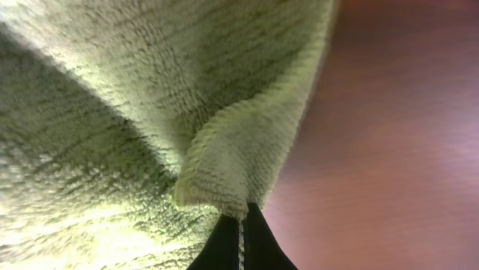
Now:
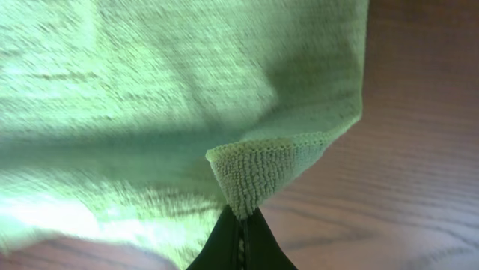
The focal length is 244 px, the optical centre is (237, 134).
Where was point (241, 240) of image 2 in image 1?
on the gripper
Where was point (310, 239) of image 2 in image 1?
out of view
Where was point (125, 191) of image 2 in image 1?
out of view
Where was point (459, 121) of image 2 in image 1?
[419, 200]
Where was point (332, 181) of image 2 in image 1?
out of view
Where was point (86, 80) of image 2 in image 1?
out of view
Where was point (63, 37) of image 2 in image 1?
out of view
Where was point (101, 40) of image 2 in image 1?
out of view
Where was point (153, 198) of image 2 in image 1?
out of view
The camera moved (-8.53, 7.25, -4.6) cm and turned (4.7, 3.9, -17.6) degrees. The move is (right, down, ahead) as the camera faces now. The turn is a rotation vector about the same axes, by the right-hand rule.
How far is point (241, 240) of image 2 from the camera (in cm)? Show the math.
Same point in image 1: it moves with the camera, so can't triangulate
Estimated depth ≈ 6.8 cm
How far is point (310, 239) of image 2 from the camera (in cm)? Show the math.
Same point in image 1: out of view, so can't triangulate
Estimated depth ≈ 19.8 cm
